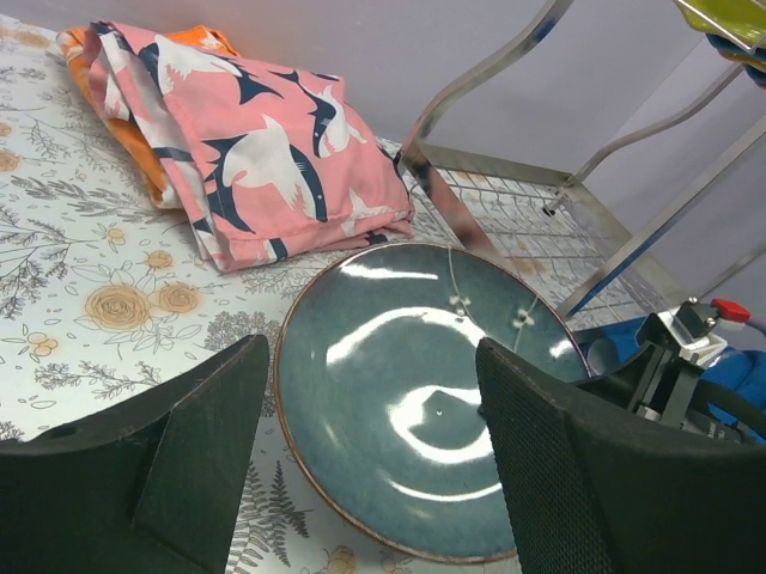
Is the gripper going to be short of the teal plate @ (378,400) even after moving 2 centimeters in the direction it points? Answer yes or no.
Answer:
Yes
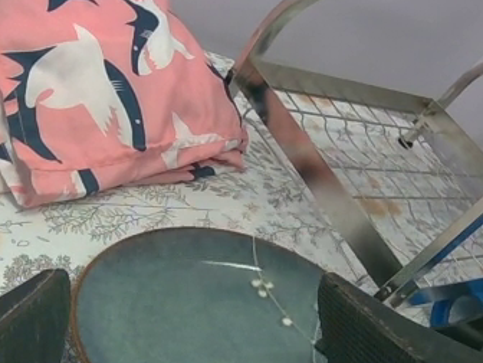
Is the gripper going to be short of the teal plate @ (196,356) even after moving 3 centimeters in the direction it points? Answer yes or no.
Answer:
Yes
